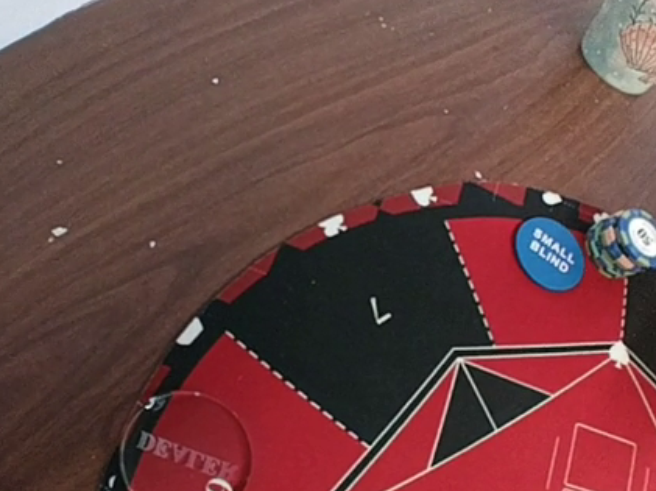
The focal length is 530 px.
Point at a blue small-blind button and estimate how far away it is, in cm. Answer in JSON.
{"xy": [549, 253], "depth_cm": 30.0}
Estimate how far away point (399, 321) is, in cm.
26.8
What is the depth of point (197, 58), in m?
0.318
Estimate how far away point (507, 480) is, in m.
0.246
